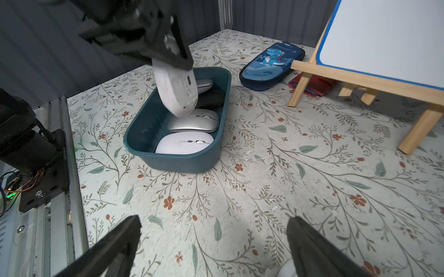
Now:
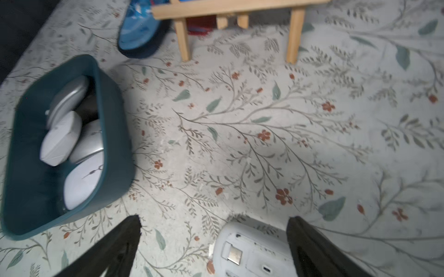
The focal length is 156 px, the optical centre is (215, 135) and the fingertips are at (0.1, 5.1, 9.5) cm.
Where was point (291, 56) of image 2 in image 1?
[407, 148]
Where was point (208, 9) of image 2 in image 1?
[343, 77]
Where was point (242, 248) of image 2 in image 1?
out of view
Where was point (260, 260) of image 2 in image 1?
out of view
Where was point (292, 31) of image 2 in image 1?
[419, 126]
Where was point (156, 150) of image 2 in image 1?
[240, 156]
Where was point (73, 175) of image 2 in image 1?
[170, 137]
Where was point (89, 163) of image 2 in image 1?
[188, 134]
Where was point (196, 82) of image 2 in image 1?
[295, 124]
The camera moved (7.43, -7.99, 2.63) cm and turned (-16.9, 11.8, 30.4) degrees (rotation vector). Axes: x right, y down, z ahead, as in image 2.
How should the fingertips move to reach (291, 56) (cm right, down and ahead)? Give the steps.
In image 1: (407, 148)
Lens distortion: small
Corrected for the turn = (407, 148) rotated by (16.9, -11.8, -30.4) degrees = (329, 22)
Shift in x = 329 - 291 = 38 px
Pixels from centre = 329 - 215 = 114 px
Depth = (focal length * move right - pixels from centre * move ahead) / shift = (156 * 7.43 - 114 * 2.63) / 38 = (1159.08 - 299.82) / 38 = 859.26 / 38 = 22.6 cm
Right of the camera ~ 11.1 cm
Down from the camera ~ -10.7 cm
Offset = (right, down, depth) - fingertips = (11.1, -10.7, 22.6) - (0.1, 5.1, 9.5) = (11.0, -15.8, 13.1) cm
Between the fingers? no
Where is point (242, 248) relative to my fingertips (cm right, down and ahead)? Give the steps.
In image 1: out of view, so can't triangulate
Depth ~ 16.2 cm
Right of the camera ~ 2.9 cm
Down from the camera ~ 10.9 cm
Offset = (right, down, depth) - fingertips = (2.9, 10.9, 16.2) - (0.1, 5.1, 9.5) = (2.8, 5.8, 6.7) cm
Between the fingers? no
